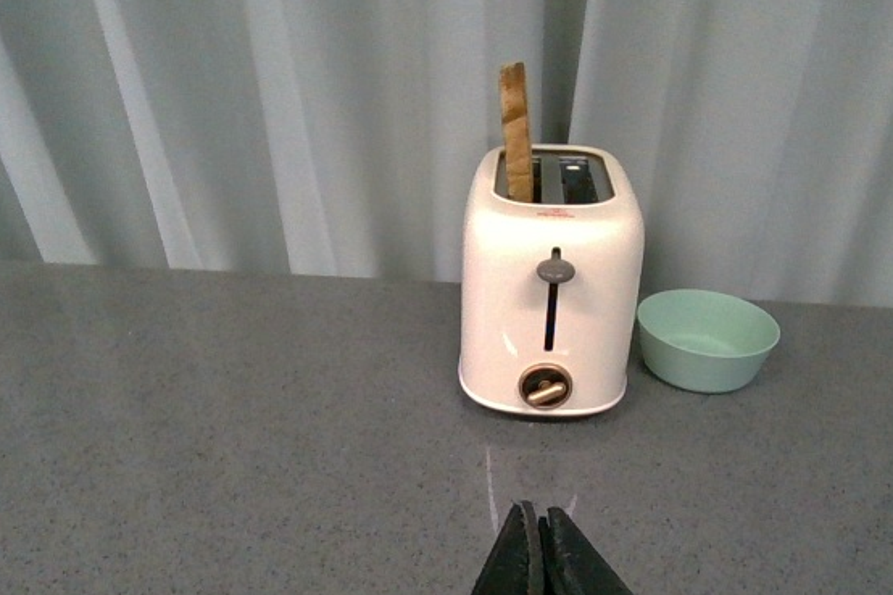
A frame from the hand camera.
lens-to-toaster located at 552,263 distance: 40.8 centimeters.
the toaster located at 552,263 width (real): 12.2 centimeters.
